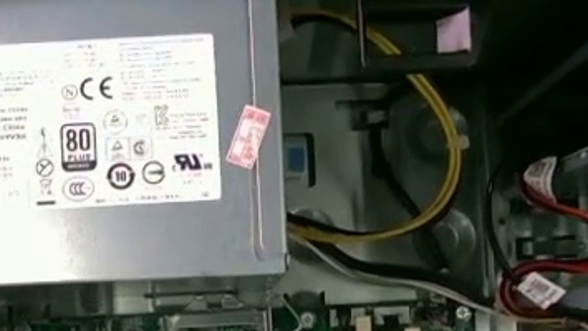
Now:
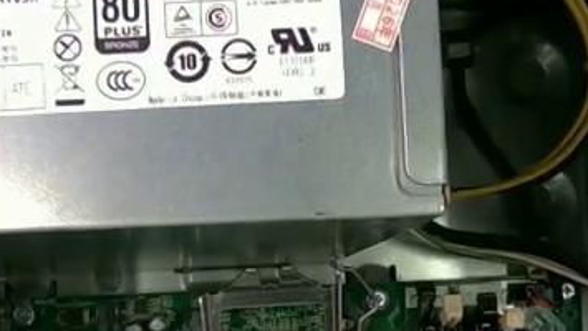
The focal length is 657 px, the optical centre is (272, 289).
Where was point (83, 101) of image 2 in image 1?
[54, 202]
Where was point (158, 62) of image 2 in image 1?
[102, 176]
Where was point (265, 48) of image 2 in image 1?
[170, 167]
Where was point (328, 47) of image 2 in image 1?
[211, 166]
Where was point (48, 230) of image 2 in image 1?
[32, 284]
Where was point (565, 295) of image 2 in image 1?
[461, 316]
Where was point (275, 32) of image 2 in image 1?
[177, 156]
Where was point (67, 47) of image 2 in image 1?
[44, 167]
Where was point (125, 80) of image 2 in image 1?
[80, 188]
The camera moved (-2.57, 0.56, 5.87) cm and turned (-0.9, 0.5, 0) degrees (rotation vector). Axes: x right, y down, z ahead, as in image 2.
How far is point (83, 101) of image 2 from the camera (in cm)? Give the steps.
Same point in image 1: (54, 202)
Lens distortion: small
Without the rotation = (54, 202) rotated by (0.9, -0.5, 0) degrees = (47, 191)
Disparity in y = 191 − 101 = 90 px
Pixels from centre = 191 − 289 = -98 px
Depth = (focal length × move down − pixels from centre × move ahead) ÷ disparity = (657 × 0.56 − (-98) × 5.87) ÷ 90 = (367.92 − (-575.26)) ÷ 90 = 943.18 ÷ 90 = 10.5 cm
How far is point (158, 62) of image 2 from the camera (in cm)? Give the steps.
Same point in image 1: (102, 176)
Lens distortion: small
Without the rotation = (102, 176) rotated by (0.9, -0.5, 0) degrees = (95, 165)
Disparity in y = 165 − 62 = 103 px
Pixels from centre = 165 − 289 = -124 px
Depth = (focal length × move down − pixels from centre × move ahead) ÷ disparity = (657 × 0.56 − (-124) × 5.87) ÷ 103 = (367.92 − (-727.88)) ÷ 103 = 1095.8 ÷ 103 = 10.6 cm
